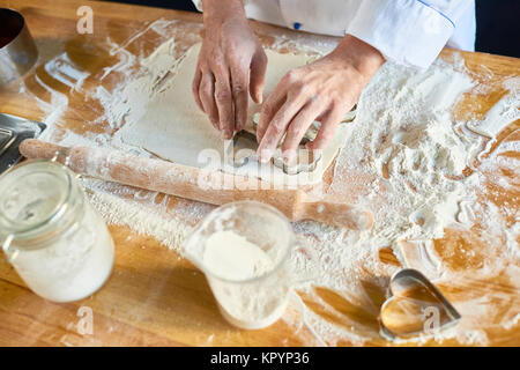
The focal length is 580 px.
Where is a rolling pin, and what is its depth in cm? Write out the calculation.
Location: (197, 184)
Endpoints: (20, 146), (370, 219)
Span in the image = sqrt((370 - 20)^2 + (219 - 146)^2) = 358 px
Physical span ≈ 41.7 cm
Distance = focal length * physical span / span in the image = 580 * 41.7 / 358 = 67.6 cm
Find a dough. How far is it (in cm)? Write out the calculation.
Location: (197, 132)
Endpoints: (125, 125), (344, 139)
Span in the image = sqrt((344 - 125)^2 + (139 - 125)^2) = 219 px
Physical span ≈ 29.4 cm
Distance = focal length * physical span / span in the image = 580 * 29.4 / 219 = 77.9 cm
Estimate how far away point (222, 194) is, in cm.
66.3
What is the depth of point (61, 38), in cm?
92.4
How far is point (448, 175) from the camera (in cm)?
68.7
